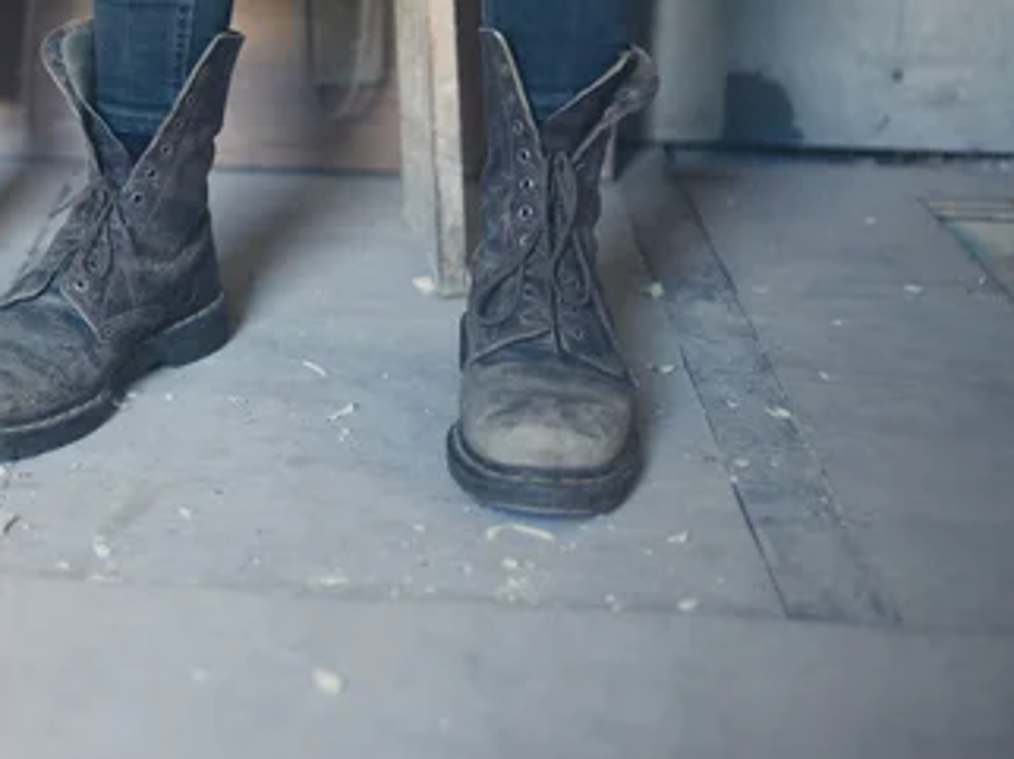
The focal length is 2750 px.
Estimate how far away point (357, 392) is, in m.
1.784
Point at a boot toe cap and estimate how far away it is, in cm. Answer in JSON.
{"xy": [546, 420], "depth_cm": 162.0}
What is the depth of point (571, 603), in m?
1.523
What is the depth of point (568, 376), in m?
1.661
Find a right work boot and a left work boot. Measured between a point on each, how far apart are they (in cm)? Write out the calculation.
Right work boot: pixel (96, 281), depth ≈ 176.8 cm
Left work boot: pixel (543, 303), depth ≈ 169.6 cm
Offset in the image plane ≈ 27.6 cm
Depth offset = 176.8 - 169.6 = 7.2 cm
Total distance = √(offset in the image plane² + depth offset²) = √(27.6² + 7.2²) = 28.5 cm
